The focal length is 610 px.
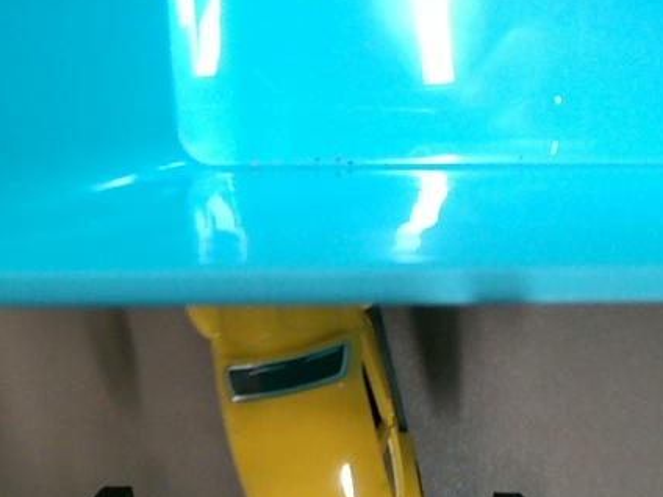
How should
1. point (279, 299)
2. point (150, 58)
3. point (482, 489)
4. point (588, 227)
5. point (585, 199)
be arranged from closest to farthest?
point (279, 299) → point (588, 227) → point (585, 199) → point (150, 58) → point (482, 489)

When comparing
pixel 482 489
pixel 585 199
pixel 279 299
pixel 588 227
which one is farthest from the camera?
pixel 482 489

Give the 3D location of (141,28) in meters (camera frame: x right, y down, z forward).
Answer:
(-0.042, -0.048, 0.139)

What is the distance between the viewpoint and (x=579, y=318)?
166mm

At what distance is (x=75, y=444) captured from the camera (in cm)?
18.0

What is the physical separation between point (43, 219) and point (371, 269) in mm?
52

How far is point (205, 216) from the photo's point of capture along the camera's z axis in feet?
0.344

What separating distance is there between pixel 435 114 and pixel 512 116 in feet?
0.065

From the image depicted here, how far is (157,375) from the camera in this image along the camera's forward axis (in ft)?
0.575

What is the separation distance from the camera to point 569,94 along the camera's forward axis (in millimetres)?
155

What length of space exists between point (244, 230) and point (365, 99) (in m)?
0.077

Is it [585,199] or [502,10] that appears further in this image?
[502,10]

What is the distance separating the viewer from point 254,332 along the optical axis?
145 mm

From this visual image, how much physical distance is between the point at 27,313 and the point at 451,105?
0.130 m

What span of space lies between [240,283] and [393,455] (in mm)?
101

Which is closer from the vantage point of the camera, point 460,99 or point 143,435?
point 460,99

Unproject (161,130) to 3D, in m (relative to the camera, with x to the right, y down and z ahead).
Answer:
(-0.041, -0.028, 0.150)

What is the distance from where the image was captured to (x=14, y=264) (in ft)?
0.241

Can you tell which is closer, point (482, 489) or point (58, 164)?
point (58, 164)

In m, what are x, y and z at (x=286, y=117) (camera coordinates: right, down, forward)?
(-0.011, -0.033, 0.160)

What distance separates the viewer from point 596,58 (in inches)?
6.06

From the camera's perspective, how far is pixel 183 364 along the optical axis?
0.175m

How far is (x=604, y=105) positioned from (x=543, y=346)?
0.066m
